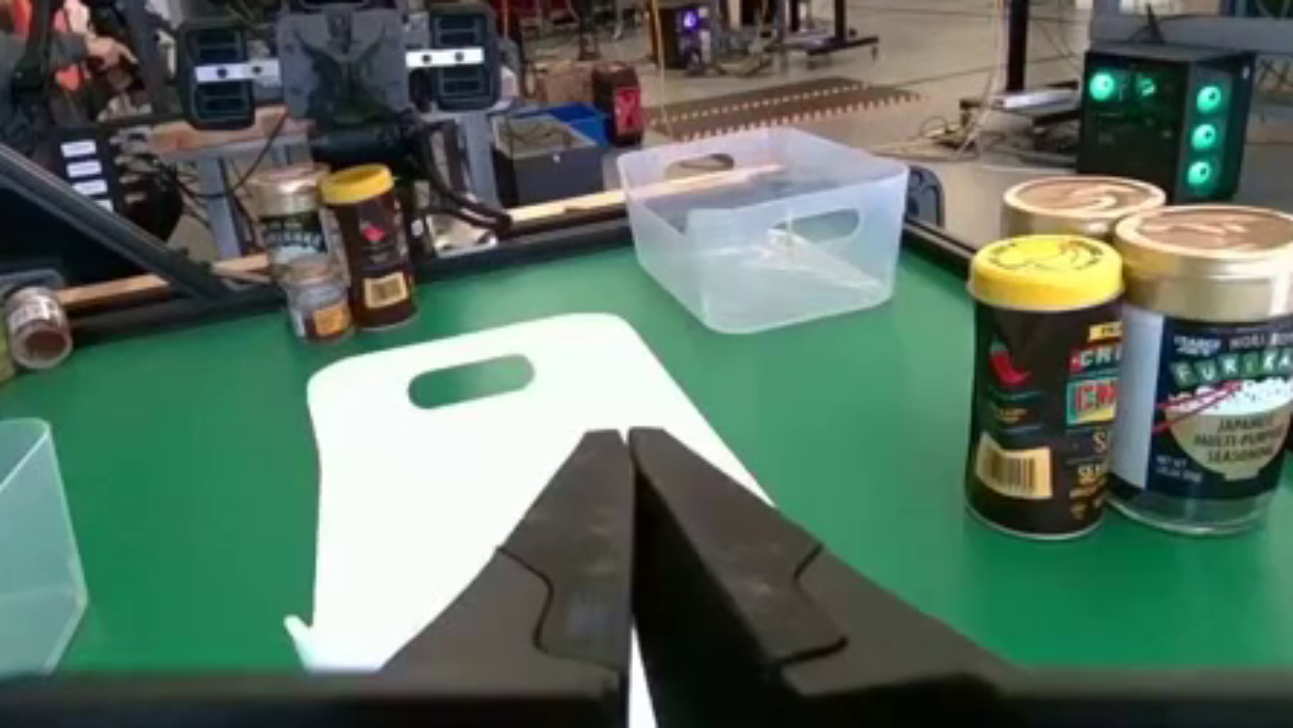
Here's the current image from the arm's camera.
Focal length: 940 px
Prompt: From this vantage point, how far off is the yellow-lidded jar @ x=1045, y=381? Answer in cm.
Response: 33.8

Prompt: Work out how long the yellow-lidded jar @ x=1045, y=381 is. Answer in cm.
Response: 11.5

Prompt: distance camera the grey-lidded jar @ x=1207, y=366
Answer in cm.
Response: 32.1

